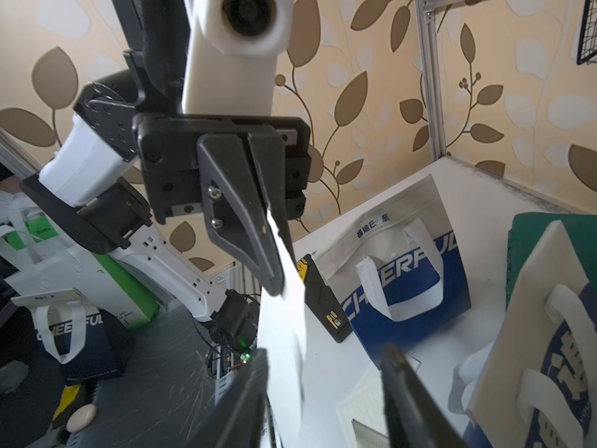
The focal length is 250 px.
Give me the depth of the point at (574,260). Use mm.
Its depth is about 219 millimeters.
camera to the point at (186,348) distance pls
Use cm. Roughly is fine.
69 centimeters, roughly.
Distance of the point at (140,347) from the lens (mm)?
It's 781 millimeters away.
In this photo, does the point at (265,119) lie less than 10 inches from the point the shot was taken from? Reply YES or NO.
YES
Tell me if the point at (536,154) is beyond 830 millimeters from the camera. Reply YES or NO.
NO
